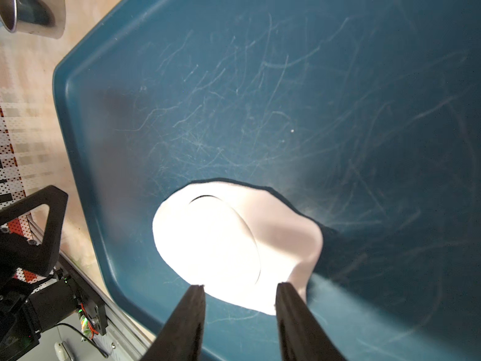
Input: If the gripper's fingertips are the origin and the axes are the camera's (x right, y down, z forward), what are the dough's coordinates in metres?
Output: (0.036, -0.021, 0.011)
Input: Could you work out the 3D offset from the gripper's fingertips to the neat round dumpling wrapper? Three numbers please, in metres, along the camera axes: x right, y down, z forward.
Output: (-0.011, -0.012, 0.044)
